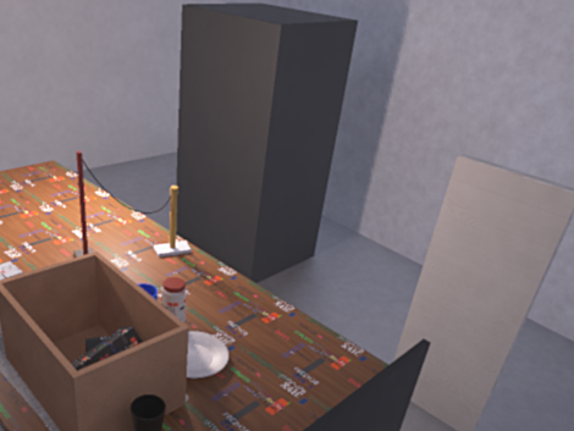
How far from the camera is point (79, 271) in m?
1.279

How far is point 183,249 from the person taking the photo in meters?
1.789

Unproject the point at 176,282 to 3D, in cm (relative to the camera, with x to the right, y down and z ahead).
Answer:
(-28.4, 17.2, 136.1)

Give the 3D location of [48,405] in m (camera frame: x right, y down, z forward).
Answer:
(-0.506, 0.404, 1.070)

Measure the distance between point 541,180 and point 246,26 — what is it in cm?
149.6

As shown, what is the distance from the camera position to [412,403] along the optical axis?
2.442 m

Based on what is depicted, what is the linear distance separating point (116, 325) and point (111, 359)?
355 millimetres

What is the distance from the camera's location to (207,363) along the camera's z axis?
131.3 cm

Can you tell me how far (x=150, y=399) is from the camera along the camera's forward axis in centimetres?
106.1

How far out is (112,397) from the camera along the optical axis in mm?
1000

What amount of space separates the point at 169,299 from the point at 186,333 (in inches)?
10.75

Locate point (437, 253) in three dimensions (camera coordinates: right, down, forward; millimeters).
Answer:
(578, 154, 2198)

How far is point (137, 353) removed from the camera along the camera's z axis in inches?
39.58

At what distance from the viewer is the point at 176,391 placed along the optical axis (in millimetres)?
1140

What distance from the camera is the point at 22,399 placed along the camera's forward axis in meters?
1.115

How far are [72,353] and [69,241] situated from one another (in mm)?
596

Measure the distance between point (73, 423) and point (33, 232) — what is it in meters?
0.996
